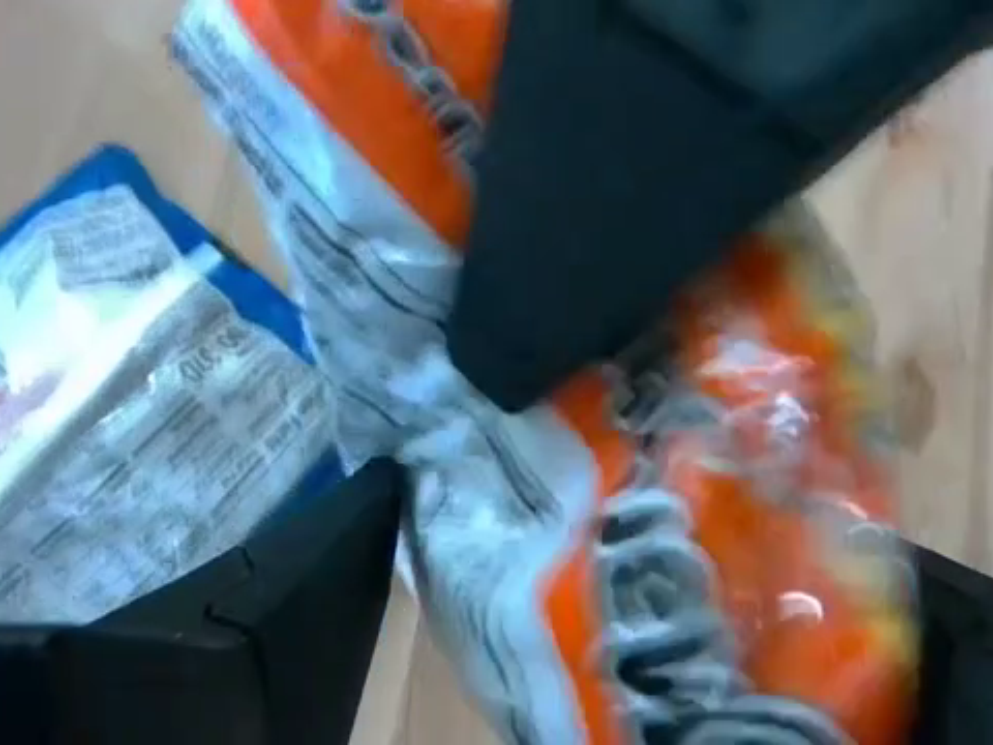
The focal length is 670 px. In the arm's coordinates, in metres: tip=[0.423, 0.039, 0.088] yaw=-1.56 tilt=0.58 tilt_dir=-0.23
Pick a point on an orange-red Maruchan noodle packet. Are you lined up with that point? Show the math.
Orange-red Maruchan noodle packet: at (731, 477)
Where the gripper would land: (569, 495)
Gap right in the picture ≈ 0.006 m
Gap up in the picture ≈ 0.000 m
Picture right, in the arm's axes = (cos(yaw), sin(yaw)) = (cos(-1.56), sin(-1.56)) = (0.011, -1.000)
Picture up, in the arm's axes = (-sin(yaw), cos(yaw)) = (1.000, 0.011)
Move = gap right * picture right + gap up * picture up = 0.006 * (0.011, -1.000) + 0.000 * (1.000, 0.011) = (0.000, -0.006) m
Goal = tip + move = (0.423, 0.039) + (0.000, -0.006) = (0.423, 0.033) m
Distance to move = sqrt(0.000^2 + (-0.006)^2) = 0.006 m
Lined up (within 0.02 m)? 0.006 < 0.02, so yes
